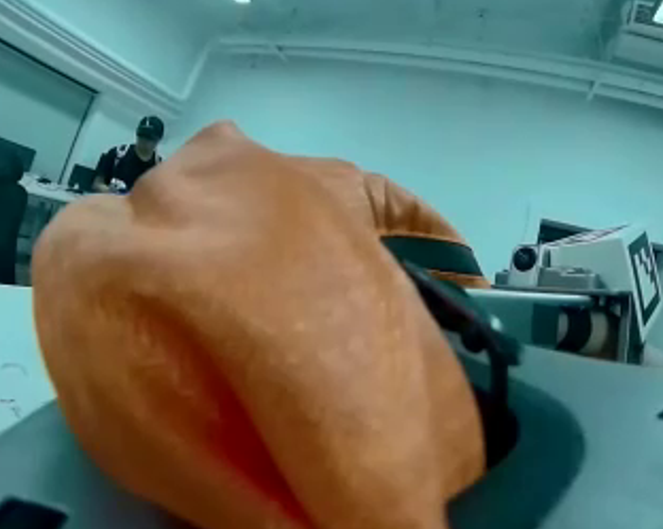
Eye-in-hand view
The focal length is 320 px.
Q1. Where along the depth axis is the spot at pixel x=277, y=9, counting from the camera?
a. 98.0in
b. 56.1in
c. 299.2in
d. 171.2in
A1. a

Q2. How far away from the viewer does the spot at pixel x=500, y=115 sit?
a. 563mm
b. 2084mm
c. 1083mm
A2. b

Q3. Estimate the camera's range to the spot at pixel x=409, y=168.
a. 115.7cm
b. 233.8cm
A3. b

